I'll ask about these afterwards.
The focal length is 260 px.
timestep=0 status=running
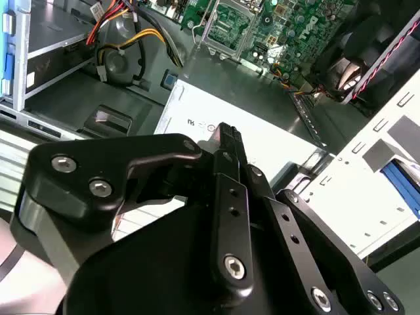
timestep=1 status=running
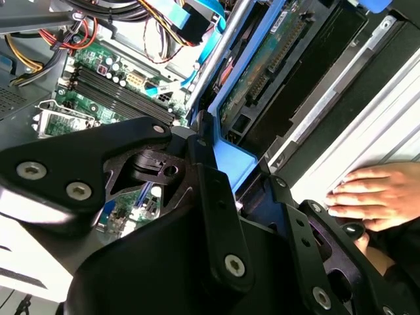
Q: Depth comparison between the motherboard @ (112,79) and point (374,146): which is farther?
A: point (374,146)
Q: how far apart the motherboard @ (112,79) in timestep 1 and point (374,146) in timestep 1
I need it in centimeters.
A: 37.9 centimetres
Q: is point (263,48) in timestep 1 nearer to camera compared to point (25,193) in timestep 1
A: nope
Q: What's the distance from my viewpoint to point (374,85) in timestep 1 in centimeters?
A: 16.6 centimetres
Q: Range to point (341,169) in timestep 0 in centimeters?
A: 21.1 centimetres
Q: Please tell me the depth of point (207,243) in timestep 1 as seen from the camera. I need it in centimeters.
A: 6.7 centimetres
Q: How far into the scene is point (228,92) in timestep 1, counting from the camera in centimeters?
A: 15.5 centimetres
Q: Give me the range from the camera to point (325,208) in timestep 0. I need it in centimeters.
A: 47.0 centimetres
